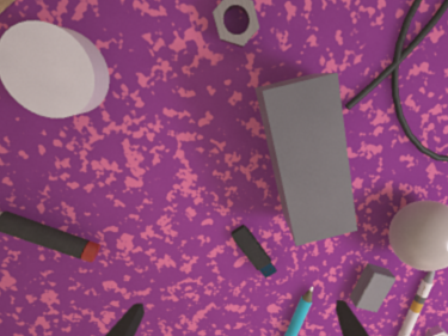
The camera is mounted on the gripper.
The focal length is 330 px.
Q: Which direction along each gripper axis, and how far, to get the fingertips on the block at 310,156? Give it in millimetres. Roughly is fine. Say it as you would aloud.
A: Thirty-eight millimetres right / thirty-two millimetres up / ninety-nine millimetres forward.
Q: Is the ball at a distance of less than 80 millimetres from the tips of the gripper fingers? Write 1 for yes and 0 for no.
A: 0
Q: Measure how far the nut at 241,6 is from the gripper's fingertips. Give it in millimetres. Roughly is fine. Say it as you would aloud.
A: One hundred eighty millimetres.
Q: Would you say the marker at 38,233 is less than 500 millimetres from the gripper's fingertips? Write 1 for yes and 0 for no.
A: 1
